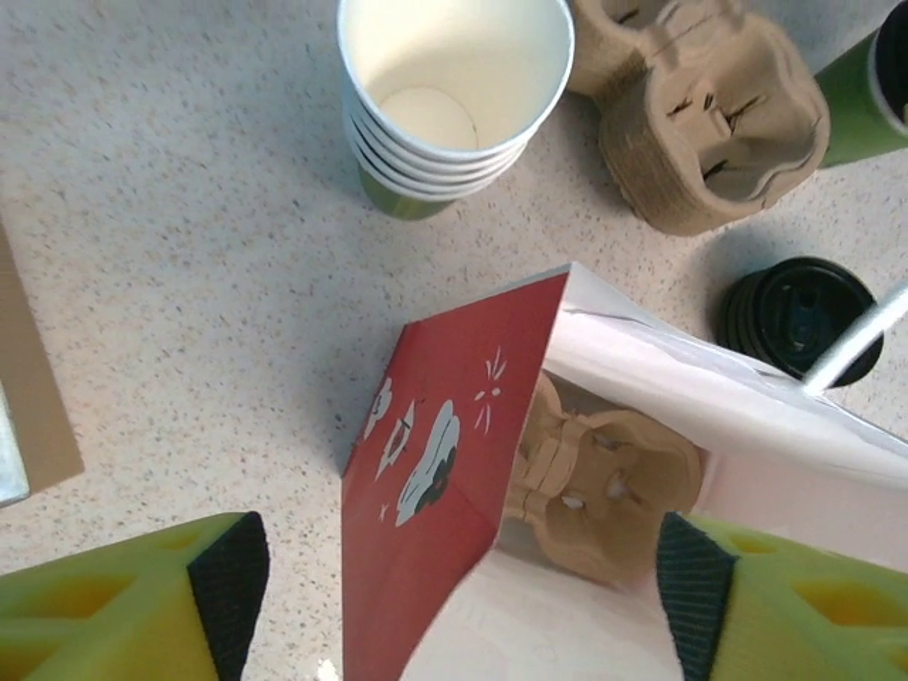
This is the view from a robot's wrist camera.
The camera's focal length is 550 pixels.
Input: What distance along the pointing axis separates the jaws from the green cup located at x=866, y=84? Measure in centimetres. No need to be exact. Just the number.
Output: 30
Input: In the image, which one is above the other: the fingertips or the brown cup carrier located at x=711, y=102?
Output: the brown cup carrier located at x=711, y=102
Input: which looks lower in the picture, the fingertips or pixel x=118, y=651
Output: pixel x=118, y=651
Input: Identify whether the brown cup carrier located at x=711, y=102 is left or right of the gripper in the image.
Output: right
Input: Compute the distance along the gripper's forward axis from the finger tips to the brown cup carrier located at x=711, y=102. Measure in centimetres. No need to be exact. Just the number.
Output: 32
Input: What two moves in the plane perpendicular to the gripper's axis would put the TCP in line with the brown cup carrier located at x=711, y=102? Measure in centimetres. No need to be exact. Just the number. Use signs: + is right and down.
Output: [16, -5]
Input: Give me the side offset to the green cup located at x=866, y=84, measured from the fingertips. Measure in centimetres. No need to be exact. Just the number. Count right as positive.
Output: 24
